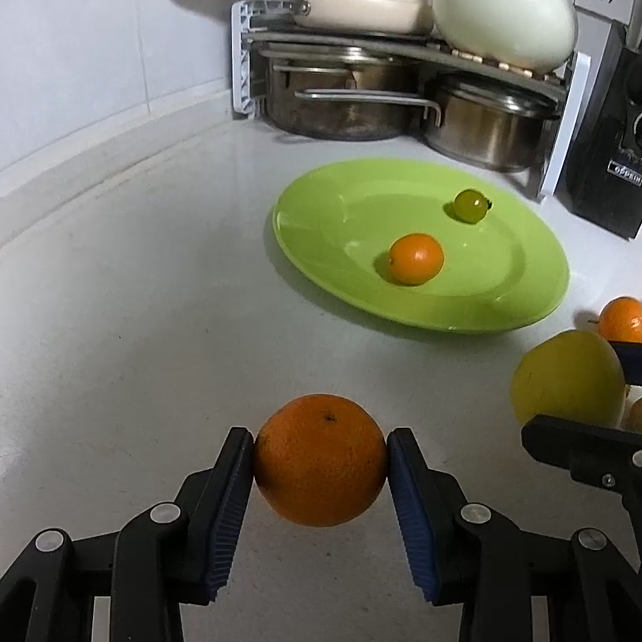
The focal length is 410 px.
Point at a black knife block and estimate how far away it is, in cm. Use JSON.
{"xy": [613, 175], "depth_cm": 31.2}
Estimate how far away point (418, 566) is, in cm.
7.7
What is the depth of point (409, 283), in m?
0.243
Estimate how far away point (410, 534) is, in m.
0.087
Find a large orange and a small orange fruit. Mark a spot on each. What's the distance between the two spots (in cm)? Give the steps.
Large orange: at (318, 451), depth ≈ 10.7 cm
Small orange fruit: at (416, 255), depth ≈ 23.3 cm
Gap in the image plane ≈ 9.8 cm
Depth gap = 23.3 - 10.7 = 12.6 cm
Straight-line distance = sqrt(gap in the image plane^2 + depth gap^2) = sqrt(9.8^2 + 12.6^2) = 16.0 cm
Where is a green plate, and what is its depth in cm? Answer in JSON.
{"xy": [340, 217], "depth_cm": 30.2}
